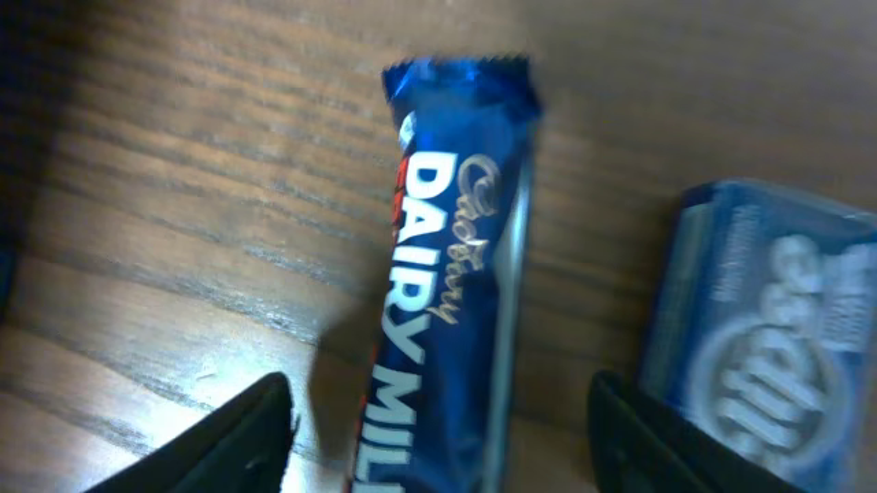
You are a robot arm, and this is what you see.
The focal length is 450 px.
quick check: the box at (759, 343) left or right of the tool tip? right
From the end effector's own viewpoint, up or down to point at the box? up
